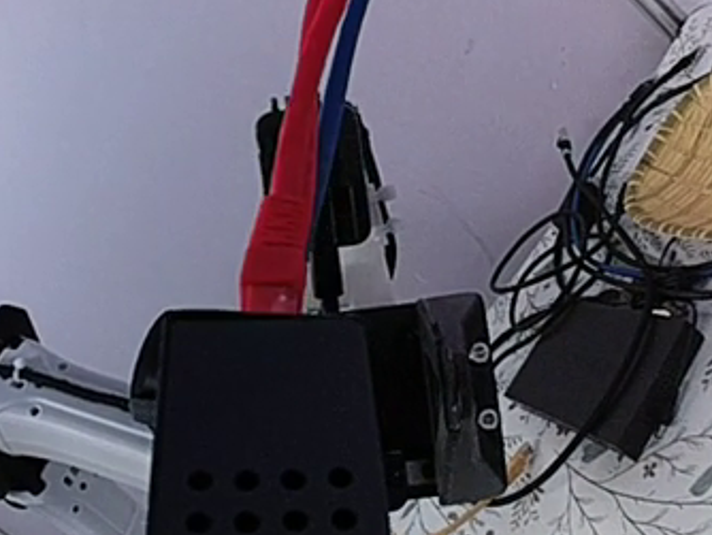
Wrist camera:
### Tell me how far it is between the red plug at (278, 276) and the surface at (335, 167).
It comes to 5.4 inches.

### Please tell me the depth of the red plug at (278, 276) as seen from the camera.
About 4.5 inches from the camera.

### What depth does the camera see the surface at (623, 529) at?
I'd say 17.2 inches.

### Let me know the depth of the surface at (235, 329).
Looks like 3.5 inches.

### closer to camera: the surface at (391, 37) or the surface at (335, 167)?
Going with the surface at (335, 167).

